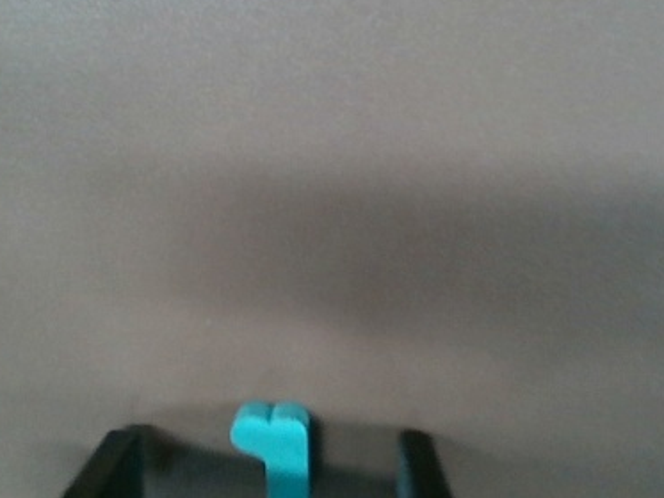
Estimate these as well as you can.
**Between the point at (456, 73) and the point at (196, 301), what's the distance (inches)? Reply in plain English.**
The point at (456, 73) and the point at (196, 301) sit about 2.8 inches from each other.

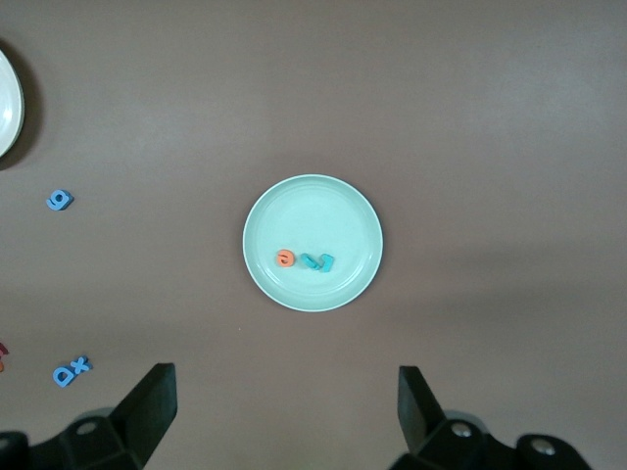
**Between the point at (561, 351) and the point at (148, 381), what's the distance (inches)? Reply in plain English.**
The point at (561, 351) and the point at (148, 381) sit about 24.8 inches from each other.

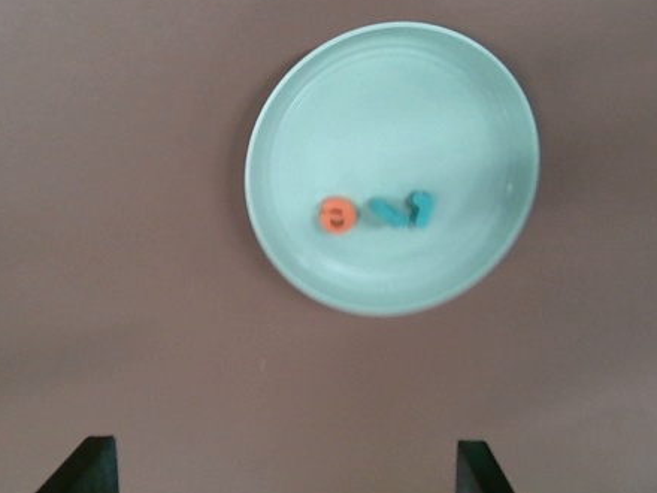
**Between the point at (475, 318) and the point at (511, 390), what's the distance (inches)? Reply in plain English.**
The point at (475, 318) and the point at (511, 390) sit about 3.2 inches from each other.

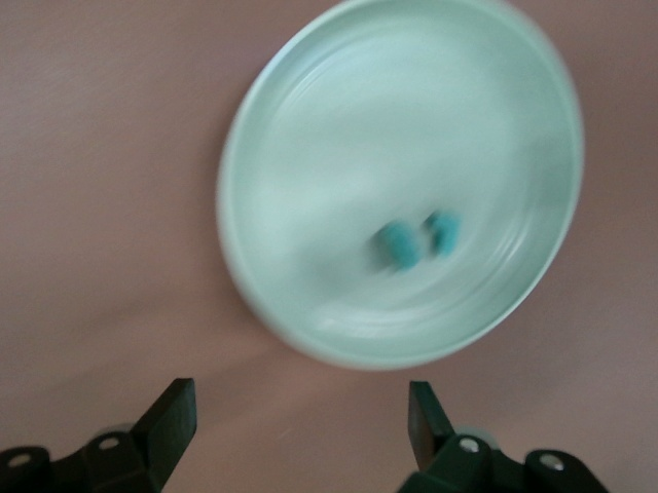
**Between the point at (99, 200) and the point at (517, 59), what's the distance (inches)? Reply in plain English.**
The point at (99, 200) and the point at (517, 59) sit about 8.8 inches from each other.

